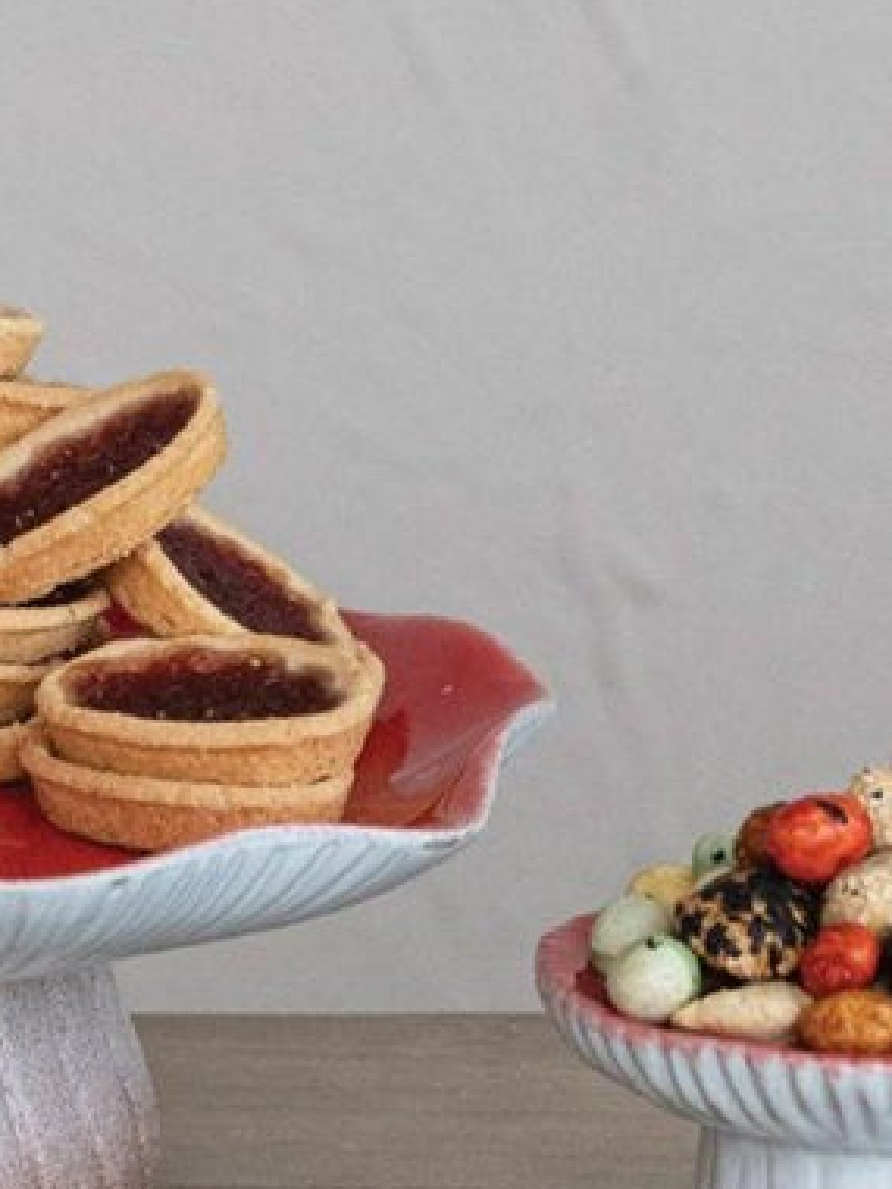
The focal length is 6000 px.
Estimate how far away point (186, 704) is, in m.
0.905
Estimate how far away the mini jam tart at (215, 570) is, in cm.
94.9
